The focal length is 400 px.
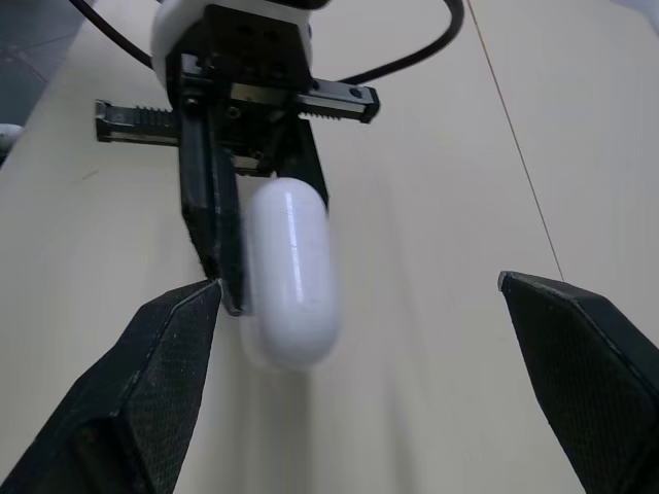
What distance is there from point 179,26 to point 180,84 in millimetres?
25

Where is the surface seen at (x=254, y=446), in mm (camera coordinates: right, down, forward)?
(-36, 95, 193)

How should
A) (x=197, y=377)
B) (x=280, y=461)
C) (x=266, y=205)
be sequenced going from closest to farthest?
(x=197, y=377) → (x=266, y=205) → (x=280, y=461)

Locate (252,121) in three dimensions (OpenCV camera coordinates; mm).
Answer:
(-29, -49, 152)

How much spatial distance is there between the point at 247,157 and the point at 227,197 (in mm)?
49

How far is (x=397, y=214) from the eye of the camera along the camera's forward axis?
0.293 meters

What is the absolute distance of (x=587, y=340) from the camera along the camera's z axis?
0.069 m

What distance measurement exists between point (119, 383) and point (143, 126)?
0.356 ft

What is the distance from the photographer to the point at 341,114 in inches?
6.54

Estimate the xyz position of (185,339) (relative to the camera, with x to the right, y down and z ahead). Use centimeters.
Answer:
(-2.8, 1.8, 7.8)

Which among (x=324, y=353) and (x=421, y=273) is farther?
(x=421, y=273)

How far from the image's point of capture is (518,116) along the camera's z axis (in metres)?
0.411

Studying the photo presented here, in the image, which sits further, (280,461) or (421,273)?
(421,273)

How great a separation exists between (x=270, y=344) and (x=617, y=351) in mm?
69

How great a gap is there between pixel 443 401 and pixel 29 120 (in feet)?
0.986

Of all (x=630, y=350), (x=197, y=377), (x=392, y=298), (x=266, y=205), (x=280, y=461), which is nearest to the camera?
(x=630, y=350)

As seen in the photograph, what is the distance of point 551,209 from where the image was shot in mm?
356

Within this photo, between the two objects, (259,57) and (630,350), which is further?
(259,57)

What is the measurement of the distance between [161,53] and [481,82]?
0.360 m

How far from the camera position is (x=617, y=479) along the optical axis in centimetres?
6.3

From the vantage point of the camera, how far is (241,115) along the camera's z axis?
0.486ft

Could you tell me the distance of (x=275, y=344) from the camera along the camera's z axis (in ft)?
0.312

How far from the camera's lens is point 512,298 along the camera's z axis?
0.320 feet
